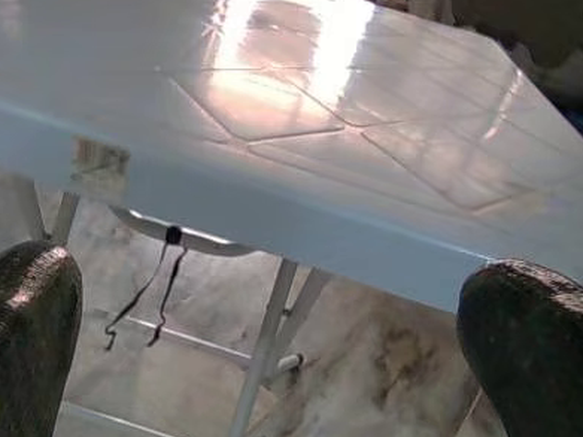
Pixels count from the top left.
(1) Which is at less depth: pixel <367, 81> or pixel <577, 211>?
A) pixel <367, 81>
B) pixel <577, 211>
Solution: B
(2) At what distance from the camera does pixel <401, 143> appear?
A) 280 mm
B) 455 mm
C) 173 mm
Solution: B
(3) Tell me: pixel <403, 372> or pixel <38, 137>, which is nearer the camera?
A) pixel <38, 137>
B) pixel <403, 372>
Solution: A
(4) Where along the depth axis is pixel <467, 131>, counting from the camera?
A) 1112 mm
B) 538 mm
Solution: B
